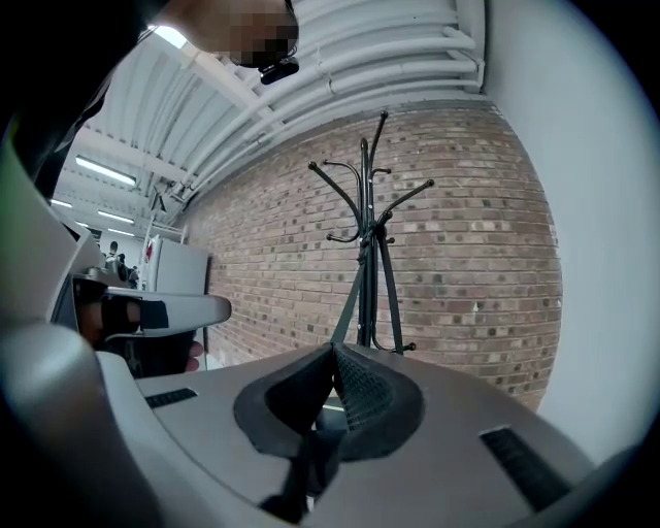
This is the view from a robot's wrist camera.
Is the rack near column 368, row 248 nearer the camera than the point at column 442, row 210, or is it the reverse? the rack near column 368, row 248
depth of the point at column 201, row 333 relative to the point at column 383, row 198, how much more 523 millimetres
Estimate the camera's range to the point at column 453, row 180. 609 millimetres
